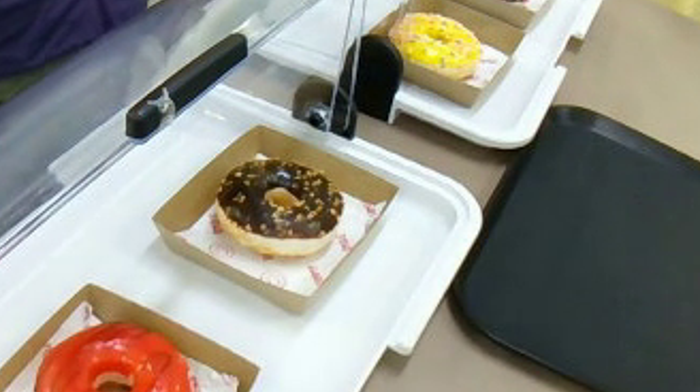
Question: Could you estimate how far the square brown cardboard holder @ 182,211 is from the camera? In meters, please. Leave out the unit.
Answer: 0.560

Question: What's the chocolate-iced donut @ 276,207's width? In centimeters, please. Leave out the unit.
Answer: 9.0

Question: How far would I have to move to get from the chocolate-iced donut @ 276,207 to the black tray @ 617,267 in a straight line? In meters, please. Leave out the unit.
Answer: 0.288

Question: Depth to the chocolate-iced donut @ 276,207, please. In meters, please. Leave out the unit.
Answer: 0.559

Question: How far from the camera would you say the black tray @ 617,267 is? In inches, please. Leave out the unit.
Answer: 23.6

